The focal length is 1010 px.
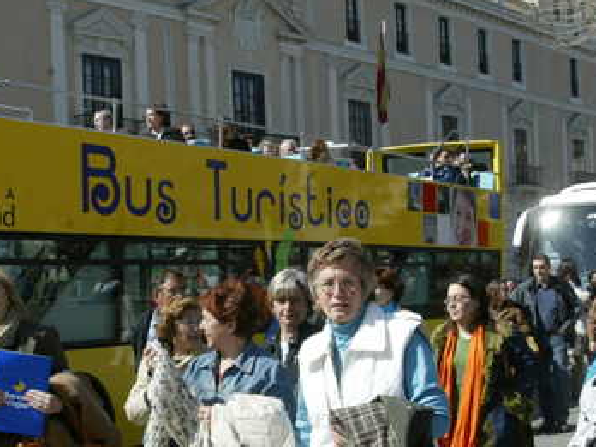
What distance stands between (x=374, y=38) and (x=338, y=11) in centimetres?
220

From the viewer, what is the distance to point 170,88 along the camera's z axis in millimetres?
27808

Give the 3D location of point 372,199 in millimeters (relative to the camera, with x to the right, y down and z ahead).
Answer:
(896, -282, 12620)

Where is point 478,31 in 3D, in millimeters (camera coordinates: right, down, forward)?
(7040, -7499, 41519)

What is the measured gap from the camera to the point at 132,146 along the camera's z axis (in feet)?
29.5

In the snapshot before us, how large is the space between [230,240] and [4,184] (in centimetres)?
287

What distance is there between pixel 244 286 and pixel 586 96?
155 feet

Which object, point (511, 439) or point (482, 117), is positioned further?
point (482, 117)

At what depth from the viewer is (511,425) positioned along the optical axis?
5.25 meters

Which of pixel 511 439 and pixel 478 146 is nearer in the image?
pixel 511 439

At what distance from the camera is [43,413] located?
3.83 m

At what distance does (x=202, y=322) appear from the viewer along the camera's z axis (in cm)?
405

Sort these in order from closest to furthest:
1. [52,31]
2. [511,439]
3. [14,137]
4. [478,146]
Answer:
1. [511,439]
2. [14,137]
3. [478,146]
4. [52,31]

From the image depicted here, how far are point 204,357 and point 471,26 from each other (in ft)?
127

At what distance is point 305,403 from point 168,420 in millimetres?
567

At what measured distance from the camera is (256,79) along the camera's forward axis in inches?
1213

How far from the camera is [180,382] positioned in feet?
12.6

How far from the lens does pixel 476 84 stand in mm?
40965

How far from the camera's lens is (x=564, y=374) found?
10884mm

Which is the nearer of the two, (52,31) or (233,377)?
(233,377)

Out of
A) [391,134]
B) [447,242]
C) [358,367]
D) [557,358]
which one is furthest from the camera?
[391,134]

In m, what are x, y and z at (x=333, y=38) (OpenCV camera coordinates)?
(1.08, -5.95, 33.68)

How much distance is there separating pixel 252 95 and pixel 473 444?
2620 centimetres
